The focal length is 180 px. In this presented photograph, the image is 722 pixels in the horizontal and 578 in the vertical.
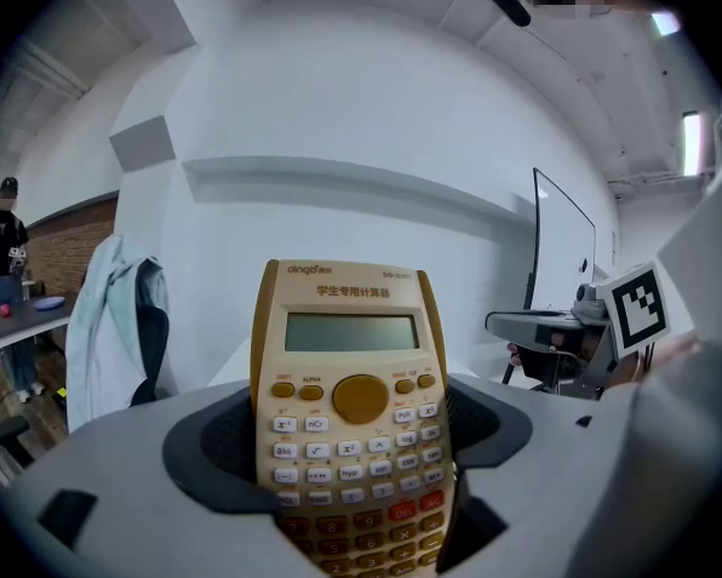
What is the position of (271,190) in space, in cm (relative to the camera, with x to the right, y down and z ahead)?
(-41.8, -46.2, 74.1)

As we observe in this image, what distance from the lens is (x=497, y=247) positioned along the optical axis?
1010 mm

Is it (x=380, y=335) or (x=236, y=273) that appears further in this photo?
(x=236, y=273)

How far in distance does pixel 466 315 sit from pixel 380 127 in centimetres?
110.1

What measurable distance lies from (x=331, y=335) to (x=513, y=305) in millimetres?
1517

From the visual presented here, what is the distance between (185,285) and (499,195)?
5.501ft

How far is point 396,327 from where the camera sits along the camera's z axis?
0.080 meters

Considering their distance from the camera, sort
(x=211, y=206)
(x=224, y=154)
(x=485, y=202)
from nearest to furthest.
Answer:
(x=224, y=154) → (x=211, y=206) → (x=485, y=202)

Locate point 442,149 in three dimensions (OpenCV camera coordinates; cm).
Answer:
(39.2, -65.7, 69.6)

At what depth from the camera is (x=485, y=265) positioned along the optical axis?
39.64 inches

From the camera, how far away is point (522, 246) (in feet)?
3.475

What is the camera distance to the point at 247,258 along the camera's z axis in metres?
0.764

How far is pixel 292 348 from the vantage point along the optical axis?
0.066m

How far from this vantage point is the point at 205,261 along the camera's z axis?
2.367 ft

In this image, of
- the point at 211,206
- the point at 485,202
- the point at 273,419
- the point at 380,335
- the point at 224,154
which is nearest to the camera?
the point at 273,419

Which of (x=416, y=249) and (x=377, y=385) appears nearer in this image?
(x=377, y=385)

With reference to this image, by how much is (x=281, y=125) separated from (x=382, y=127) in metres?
0.431

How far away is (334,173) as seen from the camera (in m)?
0.743

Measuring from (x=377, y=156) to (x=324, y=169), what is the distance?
23.5 cm

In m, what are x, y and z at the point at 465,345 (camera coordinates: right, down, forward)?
(0.669, 0.367, 1.060)

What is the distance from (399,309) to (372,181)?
882 millimetres

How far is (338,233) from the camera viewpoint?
32.60 inches

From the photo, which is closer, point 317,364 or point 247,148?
point 317,364
